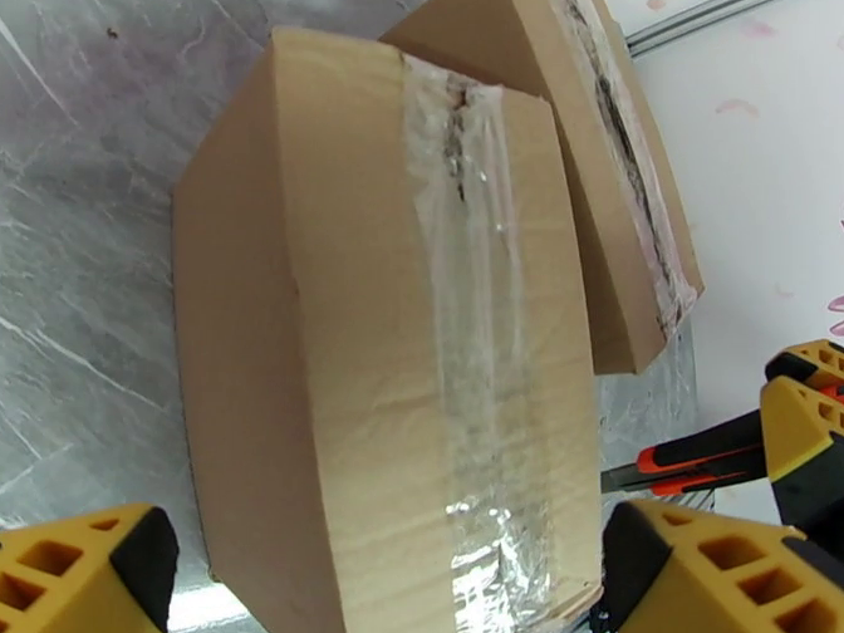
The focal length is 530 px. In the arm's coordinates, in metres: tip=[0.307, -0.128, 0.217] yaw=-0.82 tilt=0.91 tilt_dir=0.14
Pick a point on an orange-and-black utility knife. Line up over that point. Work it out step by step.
Orange-and-black utility knife: at (690, 467)
Spot straight below the gripper: (162, 437)
Error right in the image ~ 0.194 m
Error up in the image ~ -0.016 m
Image right, in the arm's axes = (cos(yaw), sin(yaw)) = (cos(-0.82), sin(-0.82)) = (0.682, -0.731)
Image up, in the arm's axes = (-sin(yaw), cos(yaw)) = (0.731, 0.682)
Move = error right * image right + error up * image up = 0.194 * (0.682, -0.731) + (-0.016) * (0.731, 0.682) = (0.121, -0.153) m
Goal = tip + move = (0.307, -0.128) + (0.121, -0.153) = (0.428, -0.281) m
Distance to move = sqrt(0.121**2 + (-0.153)**2) = 0.195 m
Lined up before the move (within 0.02 m)? 0.195 >= 0.02, so no
